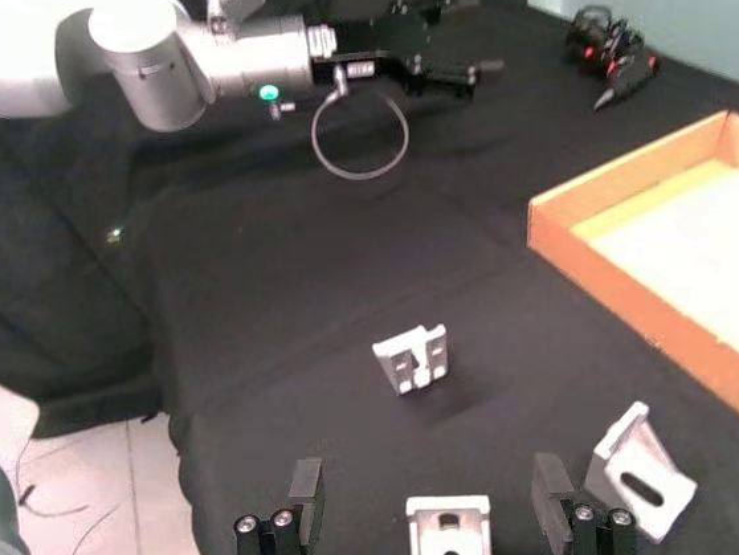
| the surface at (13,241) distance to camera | 97.0 centimetres |
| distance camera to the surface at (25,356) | 115.4 centimetres |
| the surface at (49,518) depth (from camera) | 111.3 centimetres |
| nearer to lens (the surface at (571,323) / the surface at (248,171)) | the surface at (571,323) |
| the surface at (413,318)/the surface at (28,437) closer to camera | the surface at (413,318) |
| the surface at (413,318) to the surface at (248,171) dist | 26.4 centimetres |
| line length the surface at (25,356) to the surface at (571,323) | 121.4 centimetres |
